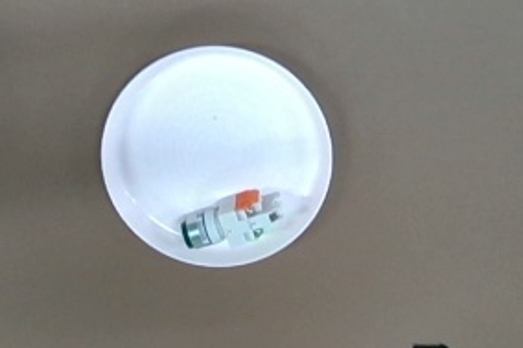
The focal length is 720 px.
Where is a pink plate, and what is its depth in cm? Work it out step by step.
Location: (218, 151)
Edge pixels: (100, 157), (332, 157)
Size in the image = 332 - 100 = 232 px
Real size ≈ 18.5 cm
Distance from the camera = focal length × real size / size in the image = 720 × 18.5 / 232 = 57.4 cm
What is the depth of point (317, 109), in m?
0.56
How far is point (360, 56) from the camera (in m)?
0.56
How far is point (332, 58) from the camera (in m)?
0.56
